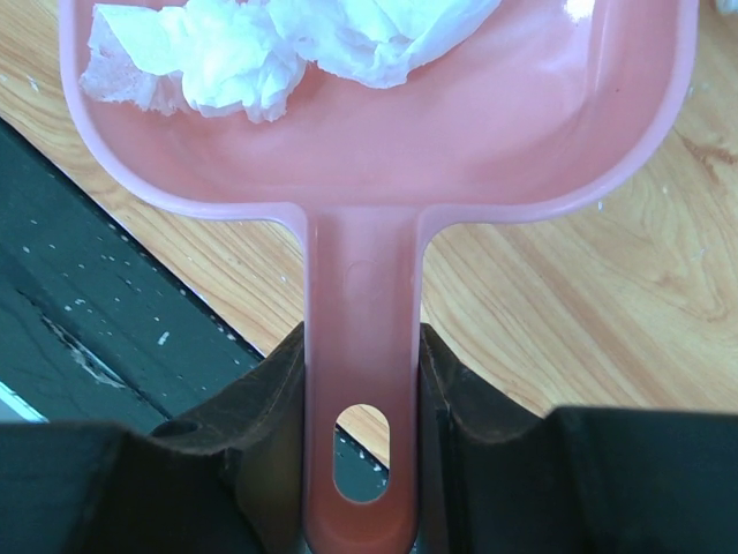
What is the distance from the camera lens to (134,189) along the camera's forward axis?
4.30 inches

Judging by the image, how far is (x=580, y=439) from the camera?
0.039 m

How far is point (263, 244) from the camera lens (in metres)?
0.229

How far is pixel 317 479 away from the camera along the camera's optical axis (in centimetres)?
11.2

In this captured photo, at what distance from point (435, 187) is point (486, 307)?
10.3 cm

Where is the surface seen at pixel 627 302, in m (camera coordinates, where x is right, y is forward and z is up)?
(0.113, 0.217, -0.011)

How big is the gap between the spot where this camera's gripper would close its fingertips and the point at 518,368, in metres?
0.117

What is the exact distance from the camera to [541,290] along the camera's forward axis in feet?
0.720

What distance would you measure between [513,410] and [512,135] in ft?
0.261

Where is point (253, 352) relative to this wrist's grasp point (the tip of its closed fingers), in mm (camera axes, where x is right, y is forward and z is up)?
(-50, 98, -21)

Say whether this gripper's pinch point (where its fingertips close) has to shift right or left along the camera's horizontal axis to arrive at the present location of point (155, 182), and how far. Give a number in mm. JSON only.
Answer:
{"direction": "left", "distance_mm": 41}

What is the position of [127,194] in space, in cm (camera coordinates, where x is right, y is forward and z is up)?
(-11.3, 23.0, 3.9)

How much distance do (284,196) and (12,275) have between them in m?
0.200

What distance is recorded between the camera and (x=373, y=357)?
113 millimetres

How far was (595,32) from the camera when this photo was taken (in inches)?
4.95

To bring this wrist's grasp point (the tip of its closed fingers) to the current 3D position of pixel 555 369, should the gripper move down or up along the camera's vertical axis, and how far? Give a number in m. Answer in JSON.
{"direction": "down", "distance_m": 0.026}

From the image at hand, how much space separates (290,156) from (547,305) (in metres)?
0.140

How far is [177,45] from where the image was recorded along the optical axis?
4.62 inches

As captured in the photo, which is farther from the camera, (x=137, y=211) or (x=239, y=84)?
(x=137, y=211)

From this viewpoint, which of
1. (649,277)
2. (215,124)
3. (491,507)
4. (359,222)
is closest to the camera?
(491,507)

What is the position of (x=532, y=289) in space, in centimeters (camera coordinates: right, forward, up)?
(7.2, 22.0, -0.5)

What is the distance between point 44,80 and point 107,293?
0.333 ft

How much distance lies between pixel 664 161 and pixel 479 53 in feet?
0.371

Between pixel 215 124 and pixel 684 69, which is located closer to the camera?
pixel 684 69

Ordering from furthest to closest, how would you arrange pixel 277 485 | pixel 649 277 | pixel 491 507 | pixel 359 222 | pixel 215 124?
pixel 649 277
pixel 215 124
pixel 359 222
pixel 277 485
pixel 491 507

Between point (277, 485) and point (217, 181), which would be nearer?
point (277, 485)

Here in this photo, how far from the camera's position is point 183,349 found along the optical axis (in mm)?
249
